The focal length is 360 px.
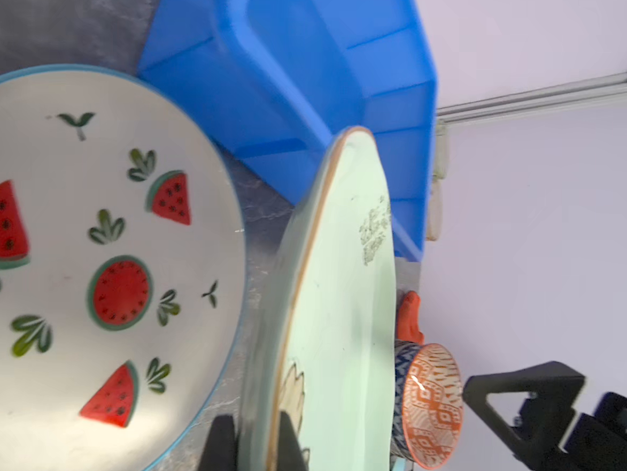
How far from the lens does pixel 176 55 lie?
190 mm

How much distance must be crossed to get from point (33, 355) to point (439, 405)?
1.412ft

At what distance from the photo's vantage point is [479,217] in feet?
2.991

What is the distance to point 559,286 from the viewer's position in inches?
32.37

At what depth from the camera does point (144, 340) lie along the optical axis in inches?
8.07

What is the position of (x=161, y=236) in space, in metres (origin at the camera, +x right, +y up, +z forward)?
(-0.095, -0.001, 0.212)

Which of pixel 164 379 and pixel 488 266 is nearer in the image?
pixel 164 379

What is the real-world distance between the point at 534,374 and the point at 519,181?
0.729 metres

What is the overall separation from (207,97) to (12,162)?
0.120 metres

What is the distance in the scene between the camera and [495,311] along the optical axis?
2.785 feet

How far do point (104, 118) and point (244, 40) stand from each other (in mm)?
82

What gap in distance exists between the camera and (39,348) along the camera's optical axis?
152 millimetres

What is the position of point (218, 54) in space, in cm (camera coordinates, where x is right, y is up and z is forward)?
(-5.0, 8.9, 18.2)

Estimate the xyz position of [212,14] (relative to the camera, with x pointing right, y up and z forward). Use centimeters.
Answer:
(-4.7, 9.6, 16.0)

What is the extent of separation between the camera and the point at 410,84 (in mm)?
521

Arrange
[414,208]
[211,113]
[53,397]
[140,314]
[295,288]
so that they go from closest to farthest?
[295,288], [53,397], [140,314], [211,113], [414,208]

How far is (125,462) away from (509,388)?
236mm

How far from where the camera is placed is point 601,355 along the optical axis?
77.2 centimetres

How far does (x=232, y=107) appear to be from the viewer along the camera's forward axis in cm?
23.1

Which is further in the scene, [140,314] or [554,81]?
[554,81]

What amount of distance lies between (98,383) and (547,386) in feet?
0.896

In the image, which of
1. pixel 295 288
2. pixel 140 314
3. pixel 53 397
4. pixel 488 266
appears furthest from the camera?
pixel 488 266
